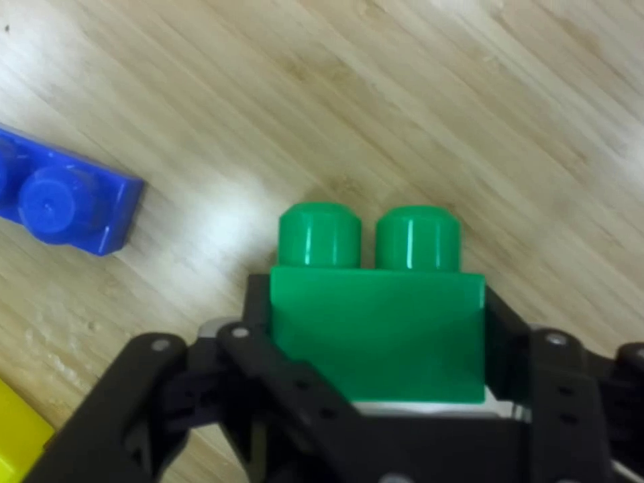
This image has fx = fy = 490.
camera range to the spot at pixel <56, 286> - 0.199 m.
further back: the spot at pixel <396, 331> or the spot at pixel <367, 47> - The spot at pixel <367, 47>.
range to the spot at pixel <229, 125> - 0.192 m.
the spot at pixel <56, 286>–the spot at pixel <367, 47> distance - 0.160 m.
